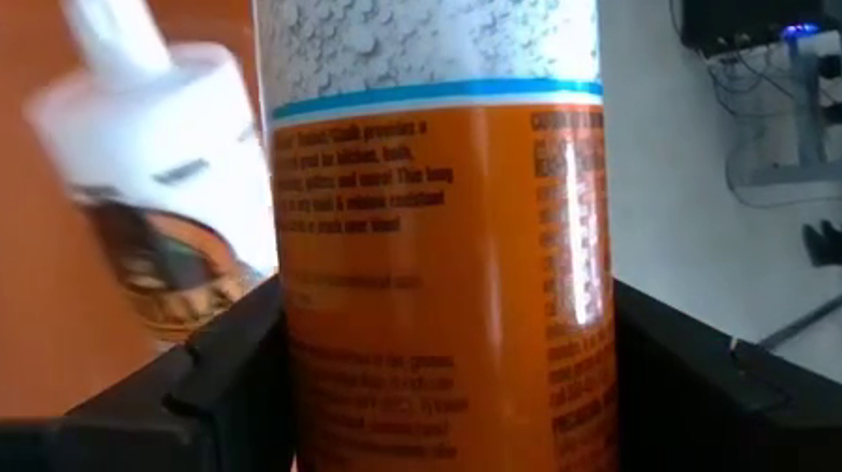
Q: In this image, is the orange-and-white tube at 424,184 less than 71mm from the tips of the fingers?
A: Yep.
